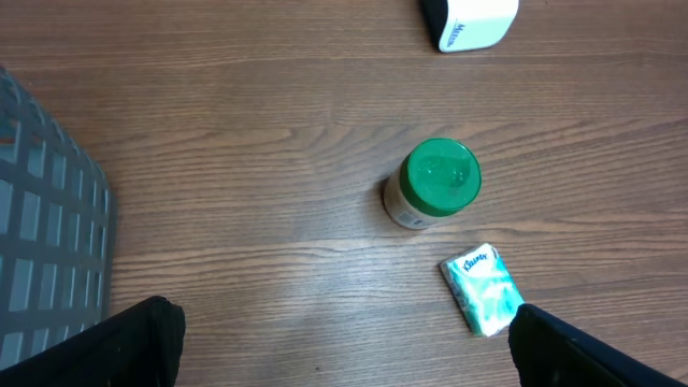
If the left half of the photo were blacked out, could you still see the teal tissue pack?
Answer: yes
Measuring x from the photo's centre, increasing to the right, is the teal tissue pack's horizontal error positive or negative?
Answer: positive
